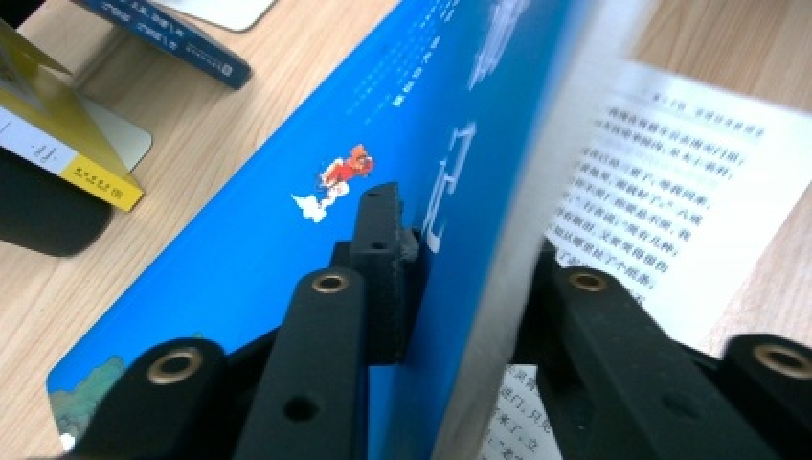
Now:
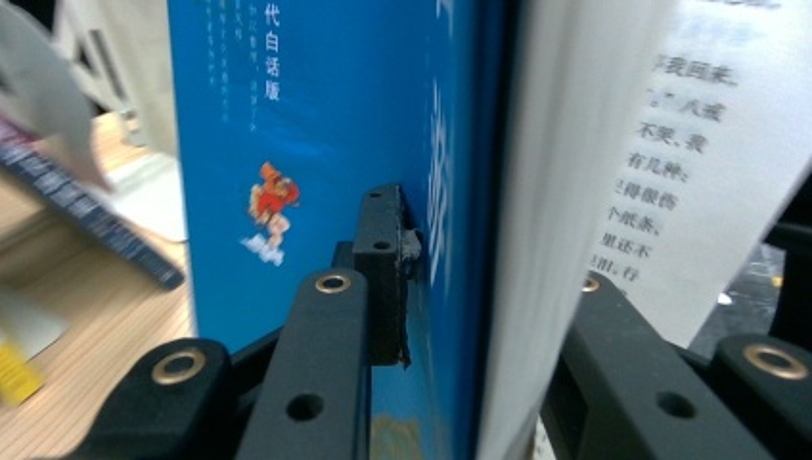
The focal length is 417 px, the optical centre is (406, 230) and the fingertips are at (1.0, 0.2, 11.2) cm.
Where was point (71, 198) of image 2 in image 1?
out of view
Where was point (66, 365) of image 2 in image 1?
[159, 173]
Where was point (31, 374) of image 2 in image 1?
[134, 183]
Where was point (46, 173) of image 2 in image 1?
out of view
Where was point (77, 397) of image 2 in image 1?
[171, 204]
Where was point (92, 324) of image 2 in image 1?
[175, 132]
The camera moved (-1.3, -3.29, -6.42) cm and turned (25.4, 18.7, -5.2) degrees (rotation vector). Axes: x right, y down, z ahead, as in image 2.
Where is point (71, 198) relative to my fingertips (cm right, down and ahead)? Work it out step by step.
Same point in image 1: out of view, so can't triangulate
Depth by eye ≈ 20.7 cm
Right of the camera ≈ -16.8 cm
Down from the camera ≈ -1.6 cm
From the fingertips = (right, down, depth) - fingertips = (-16.8, -1.6, 20.7) - (1.0, 0.2, 11.2) = (-17.8, -1.8, 9.5) cm
Is that point where the fingertips would close? no
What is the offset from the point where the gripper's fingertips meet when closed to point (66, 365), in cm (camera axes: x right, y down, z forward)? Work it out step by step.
Same point in image 1: (159, 173)
Lens distortion: small
Without the rotation = (159, 173) rotated by (-25.4, -18.7, 5.2) degrees = (-93, 337)
Parallax in x = -93 - 66 = -159 px
Pixels from centre = -93 - 406 = -499 px
Depth = (focal length · move right - pixels from centre · move ahead) / parallax = (417 · (-1.3) - (-499) · (-6.42)) / (-159) = (-542.1 - 3203.58) / (-159) = -3745.68 / (-159) = 23.6 cm
Right of the camera ≈ -19.5 cm
Down from the camera ≈ 7.7 cm
From the fingertips = (right, down, depth) - fingertips = (-19.5, 7.7, 23.6) - (1.0, 0.2, 11.2) = (-20.5, 7.5, 12.4) cm
Is that point where the fingertips would close? no
